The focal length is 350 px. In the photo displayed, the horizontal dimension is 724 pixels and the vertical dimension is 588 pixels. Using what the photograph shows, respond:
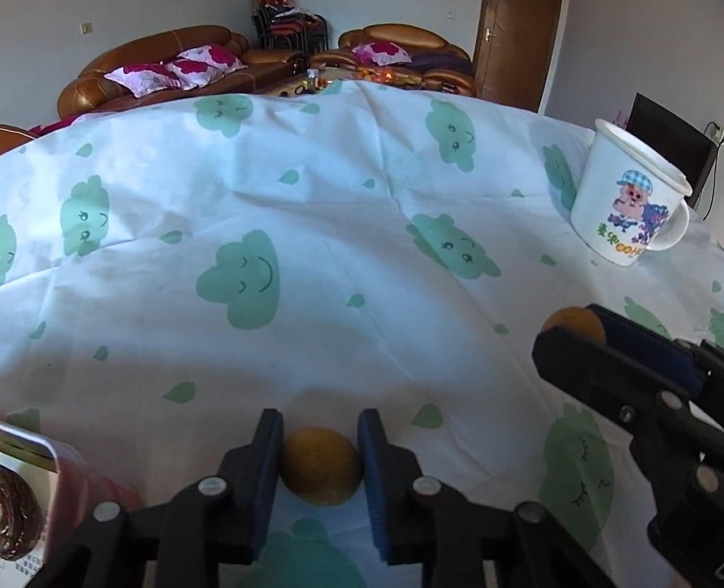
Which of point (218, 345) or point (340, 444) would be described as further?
point (218, 345)

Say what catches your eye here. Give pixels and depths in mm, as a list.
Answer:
- small round yellow-brown fruit (322, 471): 93 mm

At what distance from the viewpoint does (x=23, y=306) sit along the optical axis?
0.466 feet

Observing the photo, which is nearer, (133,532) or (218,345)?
(133,532)

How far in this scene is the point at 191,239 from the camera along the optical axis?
0.194 metres

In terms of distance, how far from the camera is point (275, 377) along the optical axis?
0.451ft

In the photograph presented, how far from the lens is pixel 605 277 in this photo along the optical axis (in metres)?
0.225

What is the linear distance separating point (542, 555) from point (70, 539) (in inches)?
3.93

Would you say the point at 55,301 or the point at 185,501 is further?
the point at 55,301

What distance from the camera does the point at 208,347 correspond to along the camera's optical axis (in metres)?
0.143

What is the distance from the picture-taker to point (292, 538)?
0.094 m

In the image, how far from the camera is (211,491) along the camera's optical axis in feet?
0.220

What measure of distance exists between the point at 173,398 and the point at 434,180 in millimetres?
231

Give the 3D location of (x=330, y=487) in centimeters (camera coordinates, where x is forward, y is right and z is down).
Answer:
(9.3, -0.8, 5.7)

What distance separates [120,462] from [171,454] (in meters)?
0.023

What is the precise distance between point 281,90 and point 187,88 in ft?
2.537

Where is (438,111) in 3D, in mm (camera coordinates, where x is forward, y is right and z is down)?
(258, 66, -151)

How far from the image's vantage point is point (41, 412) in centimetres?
10.2
